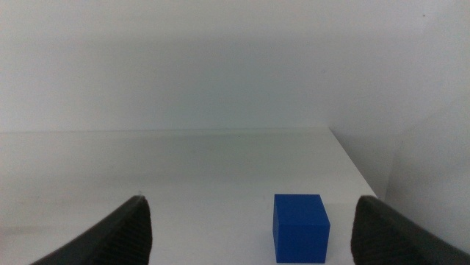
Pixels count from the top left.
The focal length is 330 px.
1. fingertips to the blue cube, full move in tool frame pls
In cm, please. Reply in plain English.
5.6 cm right, 11.7 cm down and 16.3 cm forward to reach the blue cube.
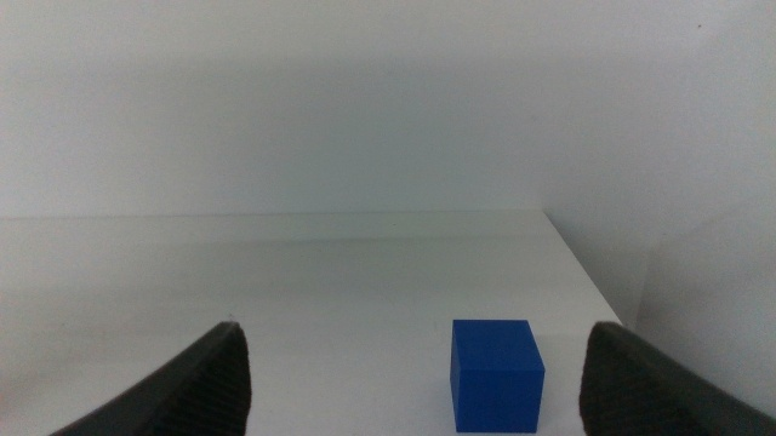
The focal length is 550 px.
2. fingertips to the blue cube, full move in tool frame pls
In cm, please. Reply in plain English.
5.7 cm right, 11.9 cm down and 16.3 cm forward to reach the blue cube.
